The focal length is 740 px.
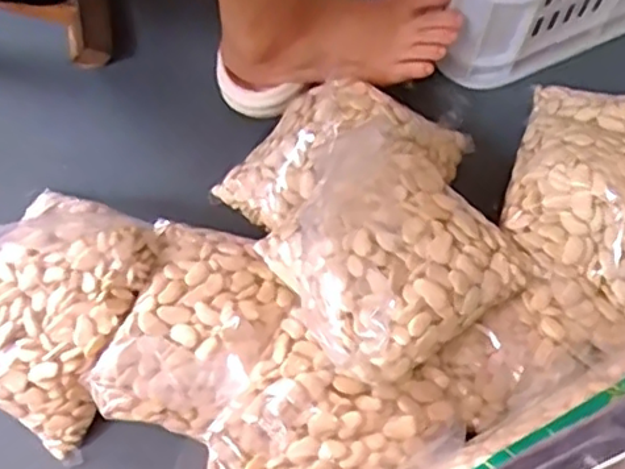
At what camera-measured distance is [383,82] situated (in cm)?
64.3

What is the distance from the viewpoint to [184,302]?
0.572 meters

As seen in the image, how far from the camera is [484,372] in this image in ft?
1.846

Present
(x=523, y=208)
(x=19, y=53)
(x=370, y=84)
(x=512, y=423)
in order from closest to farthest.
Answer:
(x=512, y=423) → (x=523, y=208) → (x=370, y=84) → (x=19, y=53)

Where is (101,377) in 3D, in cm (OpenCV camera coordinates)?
(-15.6, 10.6, 55.6)

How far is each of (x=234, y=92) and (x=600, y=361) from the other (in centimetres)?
38.3

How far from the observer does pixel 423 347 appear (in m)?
0.529

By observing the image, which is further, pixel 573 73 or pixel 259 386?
pixel 573 73

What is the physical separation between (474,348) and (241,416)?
184mm

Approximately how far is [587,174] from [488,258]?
103mm

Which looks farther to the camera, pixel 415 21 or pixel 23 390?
pixel 415 21

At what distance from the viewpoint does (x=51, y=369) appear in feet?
1.819

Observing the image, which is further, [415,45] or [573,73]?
[573,73]

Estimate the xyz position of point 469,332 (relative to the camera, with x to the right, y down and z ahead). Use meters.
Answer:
(0.120, 0.075, 0.567)

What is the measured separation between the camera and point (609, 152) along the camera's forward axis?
0.570m

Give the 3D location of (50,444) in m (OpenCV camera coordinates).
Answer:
(-0.204, 0.164, 0.585)

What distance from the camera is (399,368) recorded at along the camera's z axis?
1.738ft

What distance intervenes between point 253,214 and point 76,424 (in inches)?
8.66

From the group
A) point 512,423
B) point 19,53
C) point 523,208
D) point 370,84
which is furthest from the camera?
point 19,53

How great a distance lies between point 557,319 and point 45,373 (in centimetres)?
38.4

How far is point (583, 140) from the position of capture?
0.583m

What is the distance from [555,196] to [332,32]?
22.9 cm

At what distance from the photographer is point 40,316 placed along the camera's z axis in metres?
0.574
